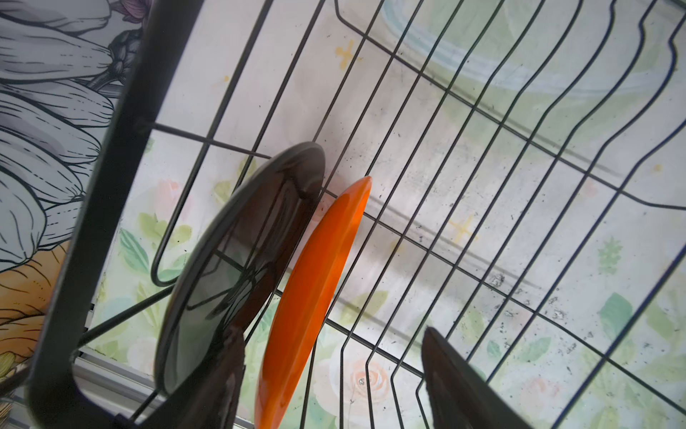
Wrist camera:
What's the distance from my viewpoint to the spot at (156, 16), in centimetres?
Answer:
7.4 centimetres
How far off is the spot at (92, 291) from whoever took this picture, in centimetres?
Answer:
9.3 centimetres
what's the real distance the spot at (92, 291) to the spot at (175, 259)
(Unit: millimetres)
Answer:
167 millimetres
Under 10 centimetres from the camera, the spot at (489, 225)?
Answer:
No
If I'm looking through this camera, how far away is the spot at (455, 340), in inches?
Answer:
9.5 inches
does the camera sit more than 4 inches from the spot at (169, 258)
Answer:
Yes
